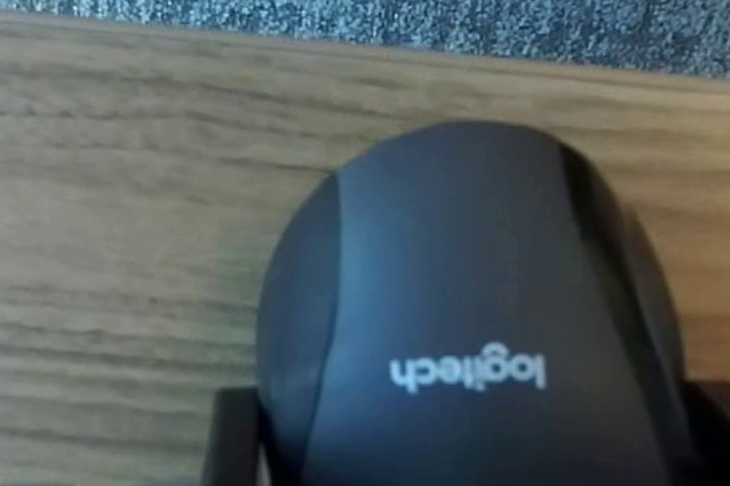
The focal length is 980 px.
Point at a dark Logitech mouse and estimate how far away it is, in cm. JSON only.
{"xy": [473, 350], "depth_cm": 12.9}
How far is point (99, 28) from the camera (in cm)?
19.2
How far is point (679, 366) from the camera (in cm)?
14.1
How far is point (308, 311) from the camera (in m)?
0.141
